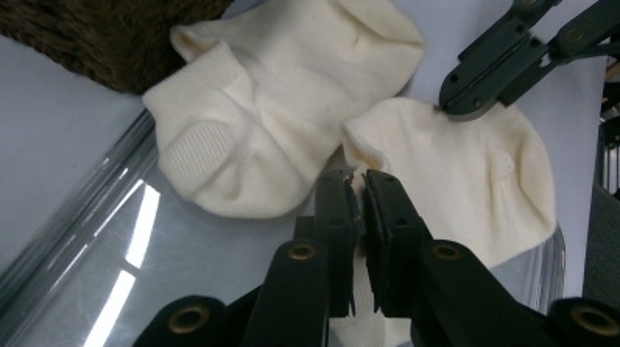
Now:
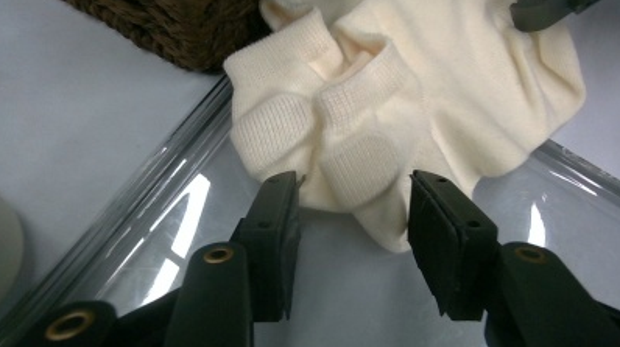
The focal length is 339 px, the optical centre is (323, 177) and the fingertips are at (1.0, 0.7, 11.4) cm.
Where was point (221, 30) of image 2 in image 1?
[150, 56]
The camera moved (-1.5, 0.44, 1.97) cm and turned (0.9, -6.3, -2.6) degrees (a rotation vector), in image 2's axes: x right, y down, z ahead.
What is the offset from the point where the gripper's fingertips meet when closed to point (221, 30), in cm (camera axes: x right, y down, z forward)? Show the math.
Same point in image 1: (150, 56)
Lens distortion: small
Corrected for the turn = (150, 56) rotated by (-0.9, 6.3, 2.6) degrees = (201, 61)
Parallax in y = 61 − 30 = 31 px
Pixels from centre = 61 − 177 = -116 px
Depth = (focal length × move down − pixels from centre × move ahead) ÷ parallax = (339 × 0.44 − (-116) × 1.97) ÷ 31 = (149.16 − (-228.52)) ÷ 31 = 377.68 ÷ 31 = 12.2 cm
Right of the camera = (x − centre x) × depth ÷ focal length = (221 − 323) × 12.2 ÷ 339 = -3.7 cm
Down from the camera = (y − centre y) × depth ÷ focal length = (30 − 177) × 12.2 ÷ 339 = -5.3 cm
Offset = (right, down, depth) − fingertips = (-3.7, -5.3, 12.2) − (1.0, 0.7, 11.4) = (-4.7, -6.0, 0.8) cm
Would the fingertips close on that exact spot? no
